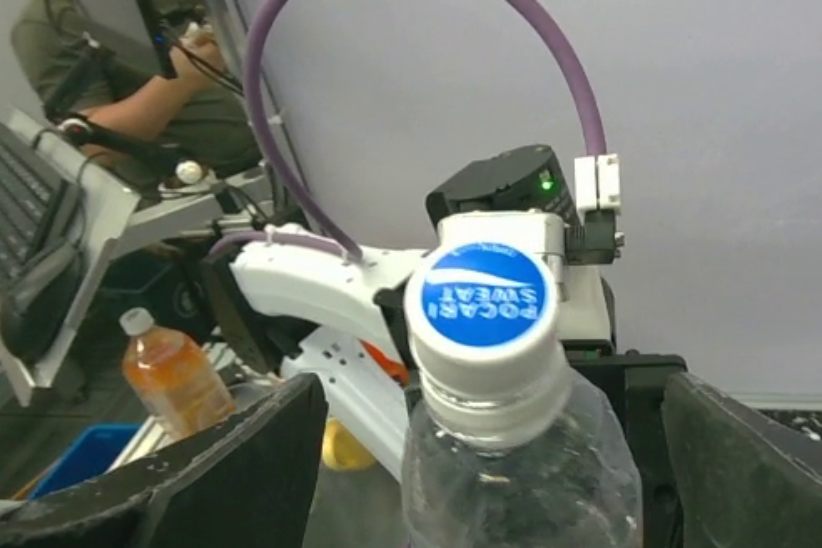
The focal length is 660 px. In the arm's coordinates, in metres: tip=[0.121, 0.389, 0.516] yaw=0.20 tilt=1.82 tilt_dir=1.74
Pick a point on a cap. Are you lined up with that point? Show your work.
Cap: at (480, 299)
Where the gripper would land if lowered straight down: (488, 384)
Offset right in the image ≈ 0.003 m
Offset up in the image ≈ -0.010 m (as if seen from straight overhead; perspective puts the point's pixel above the landing spot)
Image right, in the arm's axes = (cos(yaw), sin(yaw)) = (cos(0.20), sin(0.20)) = (0.980, 0.199)
Image up, in the arm's axes = (-sin(yaw), cos(yaw)) = (-0.199, 0.980)
Move = offset right × image right + offset up × image up = 0.003 × (0.980, 0.199) + (-0.010) × (-0.199, 0.980) = (0.005, -0.009) m
Target = tip + move = (0.121, 0.389) + (0.005, -0.009) = (0.126, 0.380) m
Distance to move = √(0.005² + (-0.009)²) = 0.010 m
Lined up (within 0.02 m)? 0.010 < 0.02, so yes
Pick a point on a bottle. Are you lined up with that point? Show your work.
Bottle: at (520, 488)
Where the gripper would land if lowered straight down: (488, 384)
Offset right in the image ≈ 0.005 m
Offset up in the image ≈ -0.016 m
Image right, in the arm's axes = (cos(yaw), sin(yaw)) = (cos(0.20), sin(0.20)) = (0.980, 0.199)
Image up, in the arm's axes = (-sin(yaw), cos(yaw)) = (-0.199, 0.980)
Move = offset right × image right + offset up × image up = 0.005 × (0.980, 0.199) + (-0.016) × (-0.199, 0.980) = (0.008, -0.015) m
Target = tip + move = (0.121, 0.389) + (0.008, -0.015) = (0.129, 0.374) m
Distance to move = √(0.008² + (-0.015)²) = 0.017 m
Lined up (within 0.02 m)? 0.017 < 0.02, so yes
